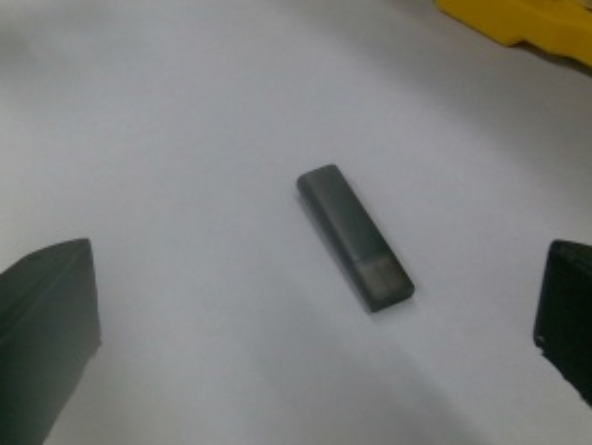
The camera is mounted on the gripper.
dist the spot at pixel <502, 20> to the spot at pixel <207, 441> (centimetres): 22.8
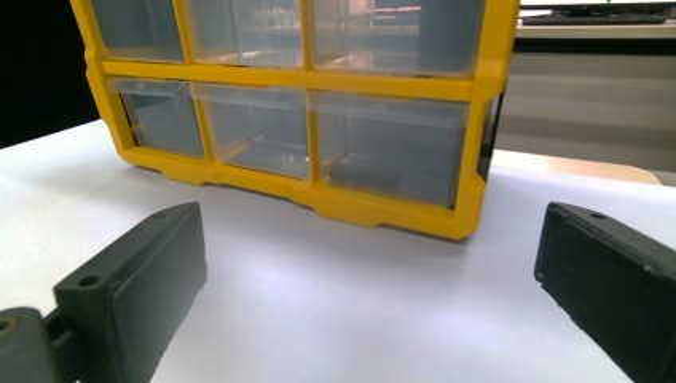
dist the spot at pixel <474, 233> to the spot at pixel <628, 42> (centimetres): 122.4
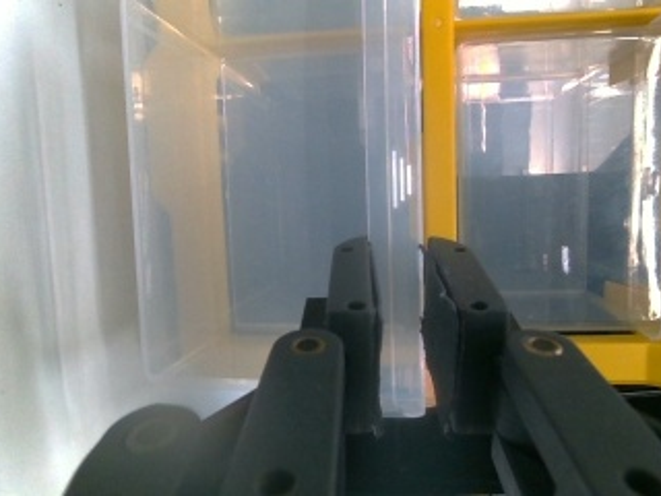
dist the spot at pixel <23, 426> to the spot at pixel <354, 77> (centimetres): 13.9
